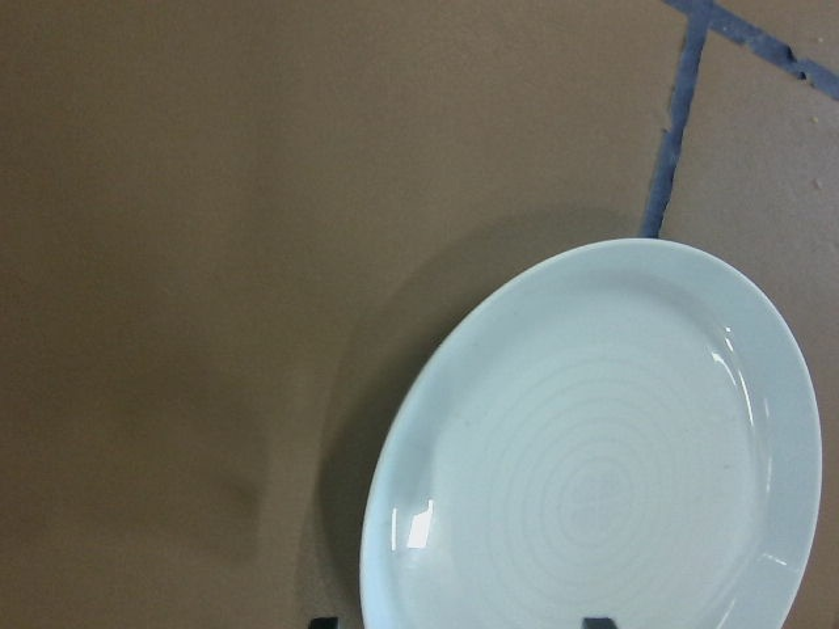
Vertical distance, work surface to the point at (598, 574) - 0.0 centimetres
